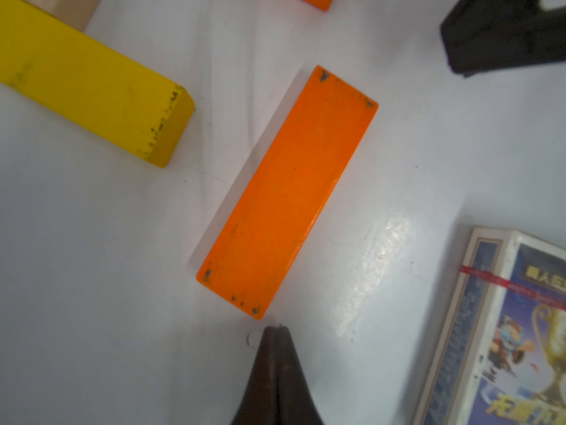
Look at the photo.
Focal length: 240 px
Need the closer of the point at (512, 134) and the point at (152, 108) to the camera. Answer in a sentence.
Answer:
Of the point at (512, 134) and the point at (152, 108), the lower depth value goes to the point at (152, 108).
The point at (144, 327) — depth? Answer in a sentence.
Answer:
Along the camera's viewing axis, the point at (144, 327) is 3.9 inches out.
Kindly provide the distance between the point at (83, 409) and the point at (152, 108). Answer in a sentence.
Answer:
The Euclidean distance from the point at (83, 409) to the point at (152, 108) measures 4.6 inches.
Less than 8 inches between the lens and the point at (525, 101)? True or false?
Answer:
true
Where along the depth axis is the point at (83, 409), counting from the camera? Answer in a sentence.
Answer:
In camera coordinates, the point at (83, 409) has a depth of 3.8 inches.
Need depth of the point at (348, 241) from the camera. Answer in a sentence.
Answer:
Along the camera's viewing axis, the point at (348, 241) is 4.1 inches out.
